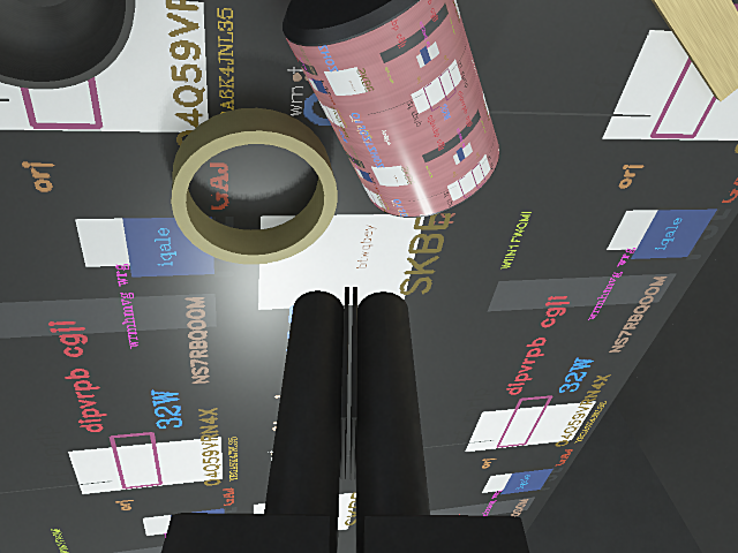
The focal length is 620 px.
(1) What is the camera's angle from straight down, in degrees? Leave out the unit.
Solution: 45
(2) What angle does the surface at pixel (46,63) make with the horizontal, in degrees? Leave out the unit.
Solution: 69
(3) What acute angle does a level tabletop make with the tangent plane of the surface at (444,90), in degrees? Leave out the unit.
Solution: 26
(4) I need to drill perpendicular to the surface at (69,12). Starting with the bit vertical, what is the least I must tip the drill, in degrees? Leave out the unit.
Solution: 31
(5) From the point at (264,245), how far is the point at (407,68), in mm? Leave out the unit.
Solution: 161
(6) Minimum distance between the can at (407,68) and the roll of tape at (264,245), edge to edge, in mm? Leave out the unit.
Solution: 15
